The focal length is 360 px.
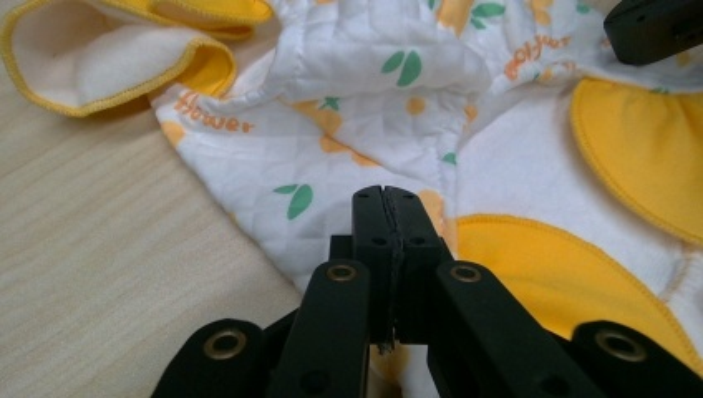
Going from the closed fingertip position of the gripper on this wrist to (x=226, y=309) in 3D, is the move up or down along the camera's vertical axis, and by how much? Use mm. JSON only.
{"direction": "down", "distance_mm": 26}

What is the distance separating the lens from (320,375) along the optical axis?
5.0 cm

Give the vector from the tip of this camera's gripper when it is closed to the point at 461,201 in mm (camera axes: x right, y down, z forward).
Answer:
(27, -7, 5)

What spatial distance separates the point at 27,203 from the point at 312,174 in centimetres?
9.6

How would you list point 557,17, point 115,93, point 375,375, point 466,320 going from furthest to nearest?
point 557,17, point 115,93, point 375,375, point 466,320

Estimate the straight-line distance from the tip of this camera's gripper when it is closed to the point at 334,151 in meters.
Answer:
0.027

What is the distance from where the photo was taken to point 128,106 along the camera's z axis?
0.447ft

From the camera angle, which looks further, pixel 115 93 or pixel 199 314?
pixel 115 93

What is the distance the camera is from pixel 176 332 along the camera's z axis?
0.106 meters

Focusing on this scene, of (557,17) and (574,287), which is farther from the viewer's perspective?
(557,17)

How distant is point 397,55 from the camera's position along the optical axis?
104 millimetres

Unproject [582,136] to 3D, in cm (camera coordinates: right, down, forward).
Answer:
(8.8, -2.4, 13.6)

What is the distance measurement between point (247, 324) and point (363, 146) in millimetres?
69

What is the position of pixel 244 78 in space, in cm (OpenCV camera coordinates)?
(-4.0, -4.5, 13.5)

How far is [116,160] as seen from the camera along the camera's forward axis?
12.7 cm

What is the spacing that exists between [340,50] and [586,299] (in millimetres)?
105

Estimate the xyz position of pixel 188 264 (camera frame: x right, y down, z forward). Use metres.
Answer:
(-0.052, 0.021, 0.115)

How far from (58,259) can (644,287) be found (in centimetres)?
18.7

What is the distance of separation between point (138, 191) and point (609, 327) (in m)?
0.134

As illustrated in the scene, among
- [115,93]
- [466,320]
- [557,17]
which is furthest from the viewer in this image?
[557,17]

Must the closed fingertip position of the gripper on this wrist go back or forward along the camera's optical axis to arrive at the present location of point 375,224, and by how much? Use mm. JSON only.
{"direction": "back", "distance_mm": 29}

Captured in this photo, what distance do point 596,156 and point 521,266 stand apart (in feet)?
0.178

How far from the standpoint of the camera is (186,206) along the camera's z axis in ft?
0.401

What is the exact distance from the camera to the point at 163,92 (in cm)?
13.5

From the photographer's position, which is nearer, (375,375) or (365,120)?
(375,375)

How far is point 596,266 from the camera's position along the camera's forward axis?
0.389 feet

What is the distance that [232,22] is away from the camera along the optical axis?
5.35 inches
